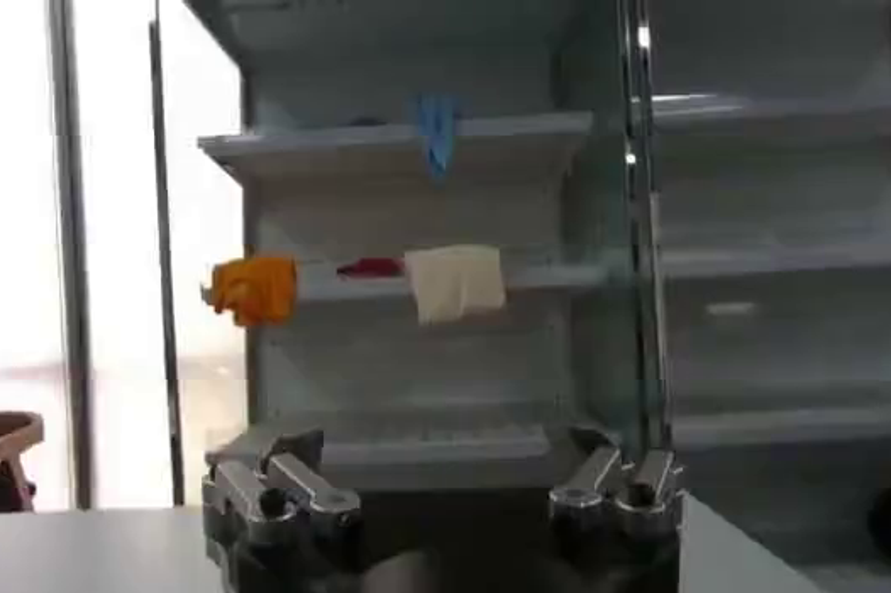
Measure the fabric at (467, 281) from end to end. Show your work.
Actual span ≈ 19.5 cm
Endpoints: (412, 289), (503, 276)
Span in pixels = √((503 − 412)² + (289 − 276)²) = 92 px
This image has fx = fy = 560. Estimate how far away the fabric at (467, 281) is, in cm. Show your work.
Depth = focal length × actual span / span in pixels = 560 × 19.5 / 92 = 118.7 cm
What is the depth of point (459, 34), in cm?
153.8
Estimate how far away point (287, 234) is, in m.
1.622
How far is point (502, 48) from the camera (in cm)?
160.6
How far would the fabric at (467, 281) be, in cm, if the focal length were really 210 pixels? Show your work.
Depth = focal length × actual span / span in pixels = 210 × 19.5 / 92 = 44.5 cm
